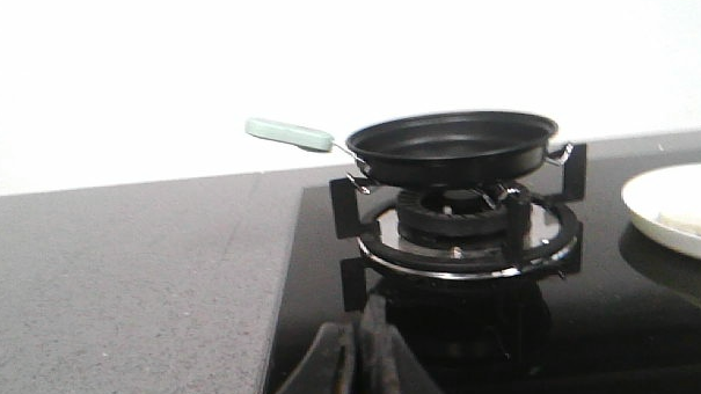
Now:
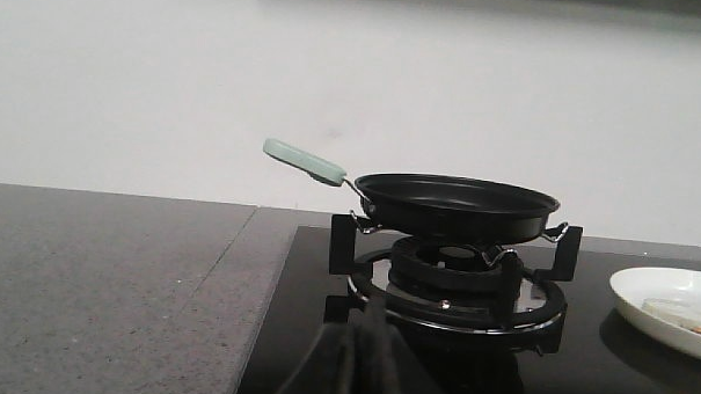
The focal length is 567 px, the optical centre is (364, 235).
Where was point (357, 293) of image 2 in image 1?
[369, 254]
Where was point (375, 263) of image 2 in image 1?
[382, 219]
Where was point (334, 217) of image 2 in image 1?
[331, 183]
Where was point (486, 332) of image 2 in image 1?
[500, 273]
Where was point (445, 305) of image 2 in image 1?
[456, 252]
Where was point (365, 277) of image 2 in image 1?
[374, 236]
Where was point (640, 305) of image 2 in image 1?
[654, 217]
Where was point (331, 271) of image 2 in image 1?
[340, 237]
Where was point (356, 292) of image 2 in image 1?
[368, 253]
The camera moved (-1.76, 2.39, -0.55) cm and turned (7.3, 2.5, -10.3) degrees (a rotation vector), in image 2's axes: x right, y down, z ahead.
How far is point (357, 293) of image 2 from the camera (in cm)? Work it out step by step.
Match in image 1: (369, 254)
Lens distortion: small
Corrected for the turn = (369, 254) rotated by (-7.3, -2.5, 10.3) degrees = (334, 325)
Shift in y = 325 - 293 = 32 px
Pixels from centre = 325 - 235 = 90 px
Depth = (focal length · move down - pixels from centre · move ahead) / shift = (567 · 2.39 - 90 · (-0.55)) / 32 = (1355.13 - (-49.5)) / 32 = 1404.63 / 32 = 43.9 cm
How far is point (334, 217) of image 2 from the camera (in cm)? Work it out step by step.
Match in image 1: (331, 183)
Lens distortion: small
Corrected for the turn = (331, 183) rotated by (-7.3, -2.5, 10.3) degrees = (310, 248)
Shift in y = 248 - 217 = 31 px
Pixels from centre = 248 - 235 = 13 px
Depth = (focal length · move down - pixels from centre · move ahead) / shift = (567 · 2.39 - 13 · (-0.55)) / 31 = (1355.13 - (-7.15)) / 31 = 1362.28 / 31 = 43.9 cm
